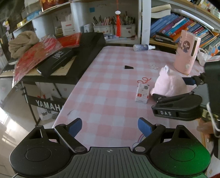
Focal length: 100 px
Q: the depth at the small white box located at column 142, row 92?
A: 0.248 m.
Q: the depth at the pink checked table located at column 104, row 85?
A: 0.297 m.
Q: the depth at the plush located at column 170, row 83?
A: 0.177 m.
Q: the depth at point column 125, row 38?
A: 0.574 m.
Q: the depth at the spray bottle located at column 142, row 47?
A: 0.435 m.
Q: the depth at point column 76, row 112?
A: 0.236 m.
